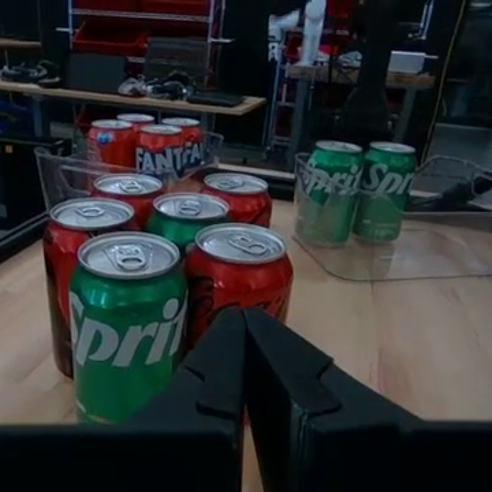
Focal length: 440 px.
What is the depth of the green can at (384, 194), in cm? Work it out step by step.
Real size: about 12.3 cm
Edge pixels: (377, 241), (393, 144)
Size in the image = sqrt((393 - 377)^2 + (241 - 144)^2) = 98 px
Distance from the camera = focal length * real size / size in the image = 440 * 12.3 / 98 = 55.2 cm
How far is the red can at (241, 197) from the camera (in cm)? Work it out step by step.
Real size: about 5.9 cm
Edge pixels: (202, 191), (271, 203)
Size in the image = sqrt((271 - 202)^2 + (203 - 191)^2) = 70 px
Distance from the camera = focal length * real size / size in the image = 440 * 5.9 / 70 = 37.1 cm
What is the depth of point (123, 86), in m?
2.79
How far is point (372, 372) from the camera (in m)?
0.35
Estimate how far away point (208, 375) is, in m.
0.07
